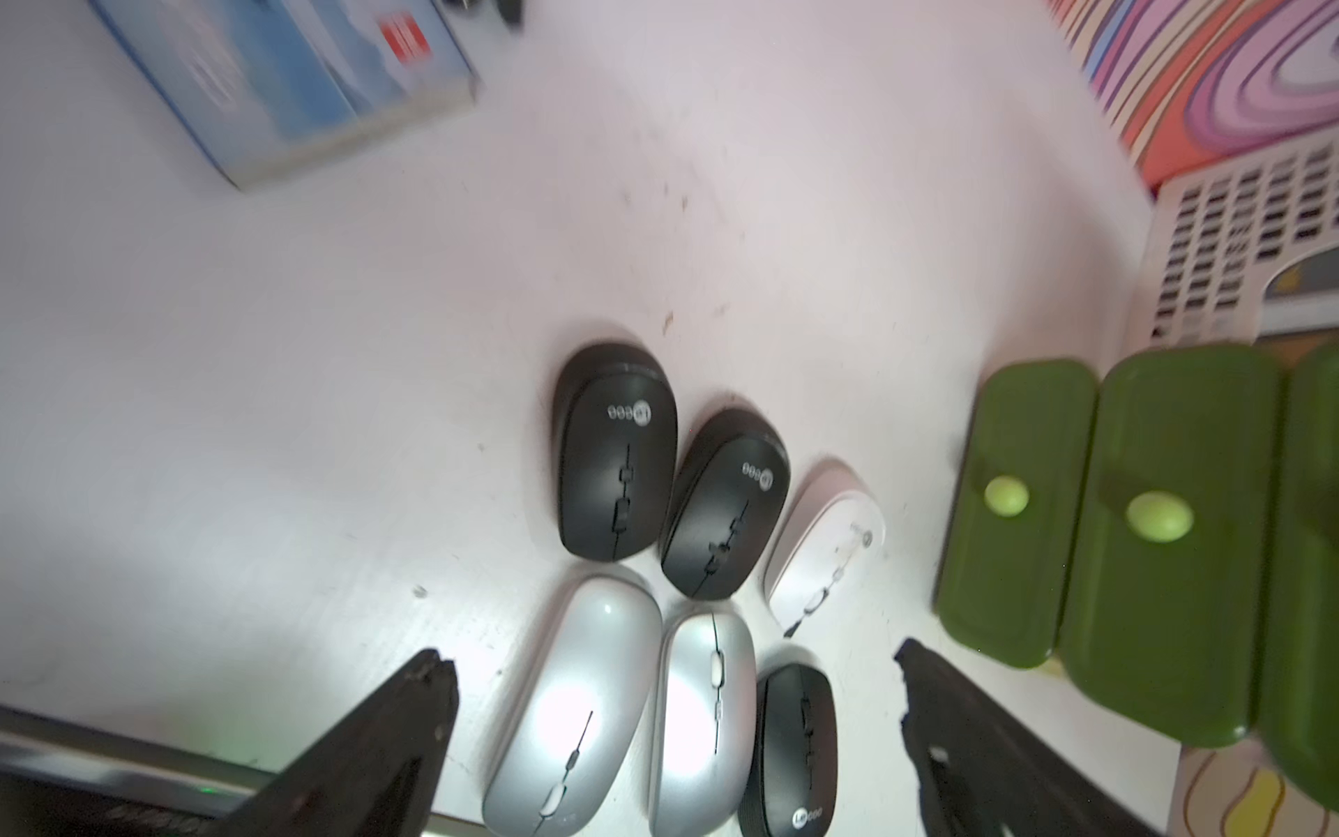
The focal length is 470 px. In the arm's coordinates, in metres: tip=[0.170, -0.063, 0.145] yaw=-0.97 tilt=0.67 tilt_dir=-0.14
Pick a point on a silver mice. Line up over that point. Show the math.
Silver mice: pixel (579, 711)
Going straight down, the gripper lands at: (527, 528)
Error right in the picture: about 0.020 m
Error up in the picture: about -0.078 m
Picture right, in the arm's axes = (cos(yaw), sin(yaw)) = (cos(-0.97), sin(-0.97)) = (0.565, -0.825)
Picture up, in the arm's axes = (-sin(yaw), cos(yaw)) = (0.825, 0.565)
Move = error right * picture right + error up * picture up = 0.020 * (0.565, -0.825) + (-0.078) * (0.825, 0.565) = (-0.053, -0.061) m
Target = tip + move = (0.170, -0.063) + (-0.053, -0.061) = (0.117, -0.124) m
Distance to move = sqrt((-0.053)^2 + (-0.061)^2) = 0.081 m
Lined up to begin with (within 0.02 m)? 0.081 >= 0.02, so no
